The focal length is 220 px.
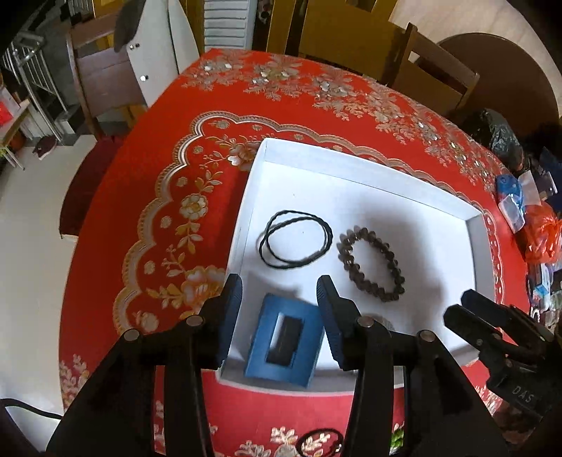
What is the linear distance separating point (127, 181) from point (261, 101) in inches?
7.97

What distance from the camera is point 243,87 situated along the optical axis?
0.271 meters

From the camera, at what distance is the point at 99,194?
17.9 cm

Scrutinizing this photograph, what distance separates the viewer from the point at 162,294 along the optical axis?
0.522ft

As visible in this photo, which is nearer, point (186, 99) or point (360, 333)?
point (360, 333)

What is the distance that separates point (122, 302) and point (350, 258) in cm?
21.0

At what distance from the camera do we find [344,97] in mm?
301

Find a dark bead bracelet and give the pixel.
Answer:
(372, 269)

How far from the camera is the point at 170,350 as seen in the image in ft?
0.204

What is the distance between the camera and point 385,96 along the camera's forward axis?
33.7cm

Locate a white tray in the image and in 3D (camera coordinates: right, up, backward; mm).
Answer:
(421, 187), at (173, 51, -217)

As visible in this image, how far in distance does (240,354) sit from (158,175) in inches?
7.49

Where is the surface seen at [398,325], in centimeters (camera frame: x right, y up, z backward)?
(11.9, -9.4, -17.5)

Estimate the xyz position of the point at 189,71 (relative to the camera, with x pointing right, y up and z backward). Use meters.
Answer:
(-0.154, 0.275, -0.279)

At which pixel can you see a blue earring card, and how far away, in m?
(284, 349), 0.143 m

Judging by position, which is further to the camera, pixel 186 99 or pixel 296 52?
pixel 296 52

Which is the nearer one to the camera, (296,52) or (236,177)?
(236,177)

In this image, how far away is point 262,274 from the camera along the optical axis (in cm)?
17.6

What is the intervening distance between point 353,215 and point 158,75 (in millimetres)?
682

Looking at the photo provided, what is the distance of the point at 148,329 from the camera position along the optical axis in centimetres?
14.5
